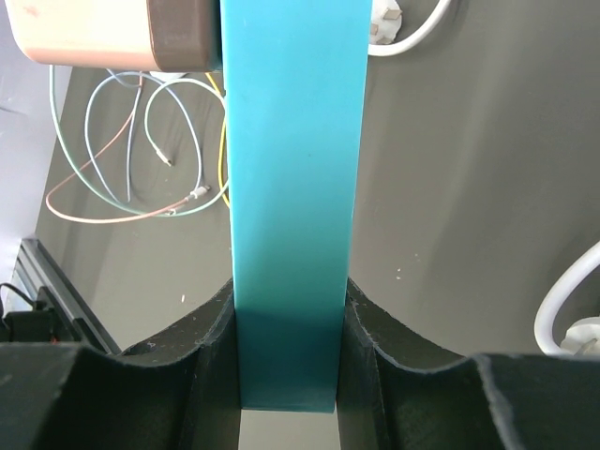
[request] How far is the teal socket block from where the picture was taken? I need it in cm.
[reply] 8.7 cm
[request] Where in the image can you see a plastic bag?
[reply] not visible
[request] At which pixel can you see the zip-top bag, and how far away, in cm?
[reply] not in the image
